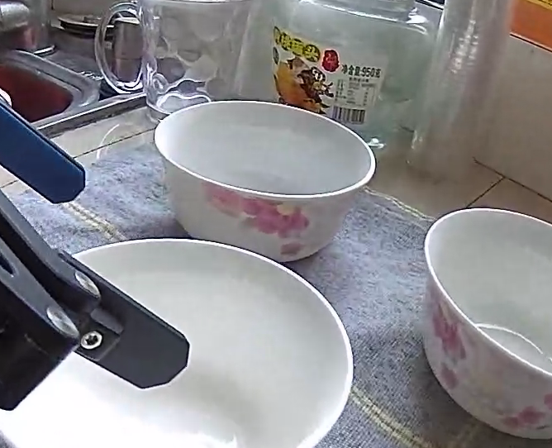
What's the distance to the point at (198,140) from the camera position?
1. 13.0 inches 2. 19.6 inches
1
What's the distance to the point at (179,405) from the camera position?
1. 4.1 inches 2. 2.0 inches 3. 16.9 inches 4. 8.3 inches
4
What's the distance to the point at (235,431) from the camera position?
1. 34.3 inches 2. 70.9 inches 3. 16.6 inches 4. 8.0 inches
4
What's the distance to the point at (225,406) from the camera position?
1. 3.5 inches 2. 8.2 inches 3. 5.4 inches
2
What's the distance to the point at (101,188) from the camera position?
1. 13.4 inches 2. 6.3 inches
1
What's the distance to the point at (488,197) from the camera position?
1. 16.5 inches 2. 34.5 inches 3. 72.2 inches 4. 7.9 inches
1
